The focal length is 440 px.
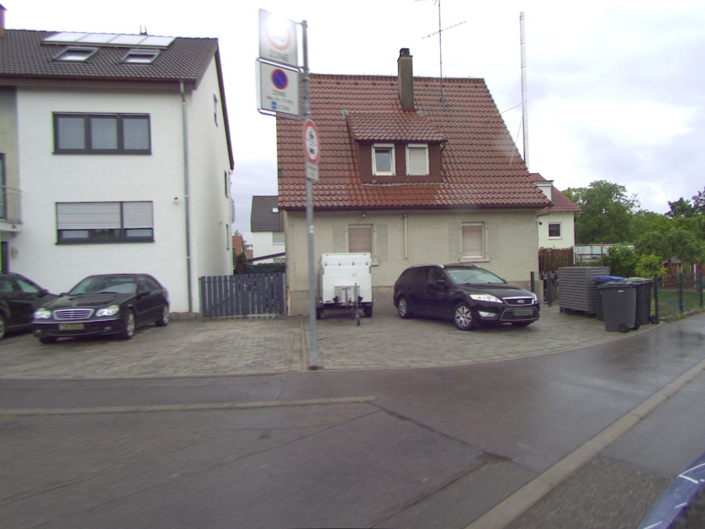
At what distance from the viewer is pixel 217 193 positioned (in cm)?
1985

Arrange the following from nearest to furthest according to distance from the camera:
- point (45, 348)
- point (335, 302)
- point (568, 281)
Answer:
point (45, 348)
point (335, 302)
point (568, 281)

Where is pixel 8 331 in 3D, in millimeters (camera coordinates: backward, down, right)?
(-9590, 1433, -7679)

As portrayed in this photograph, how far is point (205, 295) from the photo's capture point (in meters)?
15.0

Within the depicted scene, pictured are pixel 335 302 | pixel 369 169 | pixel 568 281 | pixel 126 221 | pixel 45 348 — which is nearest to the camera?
pixel 45 348

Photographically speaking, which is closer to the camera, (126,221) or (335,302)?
(335,302)

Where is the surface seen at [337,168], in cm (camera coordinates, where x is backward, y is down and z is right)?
(-1571, -333, -53)

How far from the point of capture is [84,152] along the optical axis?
13642mm

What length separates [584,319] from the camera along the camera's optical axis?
36.2 ft

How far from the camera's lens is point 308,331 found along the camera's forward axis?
996 cm

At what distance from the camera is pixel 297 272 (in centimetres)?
1455

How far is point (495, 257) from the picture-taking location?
15.7 meters

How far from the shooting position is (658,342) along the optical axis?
26.7 ft

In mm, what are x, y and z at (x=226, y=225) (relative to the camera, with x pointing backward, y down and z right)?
(-22591, -1954, -6558)

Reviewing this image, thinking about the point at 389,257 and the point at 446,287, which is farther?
the point at 389,257

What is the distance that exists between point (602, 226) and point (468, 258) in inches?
3040

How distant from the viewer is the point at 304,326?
10950 mm

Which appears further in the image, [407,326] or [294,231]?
[294,231]

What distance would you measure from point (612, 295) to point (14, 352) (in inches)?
474

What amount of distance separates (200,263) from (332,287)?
18.1 feet

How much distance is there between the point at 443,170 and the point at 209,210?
920 cm

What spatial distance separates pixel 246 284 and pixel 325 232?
10.3 feet

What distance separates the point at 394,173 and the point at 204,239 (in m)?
7.21
